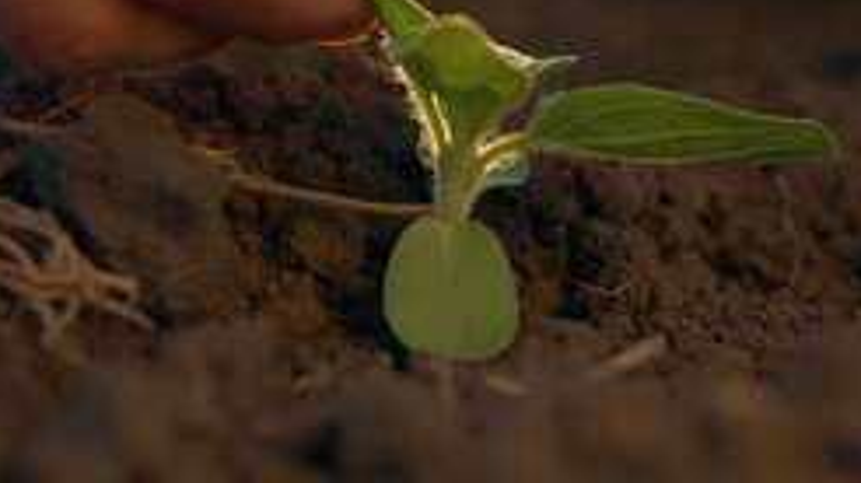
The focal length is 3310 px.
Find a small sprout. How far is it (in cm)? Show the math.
Position in the image: (495, 155)
Opposite edges: (393, 250), (820, 124)
Size in pixels = √((820 − 393)² + (250 − 124)²) = 445 px
Physical size ≈ 5.6 cm
Distance = focal length × physical size / size in pixels = 3310 × 5.6 / 445 = 41.7 cm
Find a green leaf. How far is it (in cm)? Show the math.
Position in the image: (670, 127)
Opposite edges: (533, 117), (838, 145)
Size in pixels = √((838 − 533)² + (145 − 117)²) = 306 px
Physical size ≈ 3.9 cm
Distance = focal length × physical size / size in pixels = 3310 × 3.9 / 306 = 42.2 cm
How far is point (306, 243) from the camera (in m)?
0.43
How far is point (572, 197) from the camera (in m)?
0.45
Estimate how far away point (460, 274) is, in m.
0.41
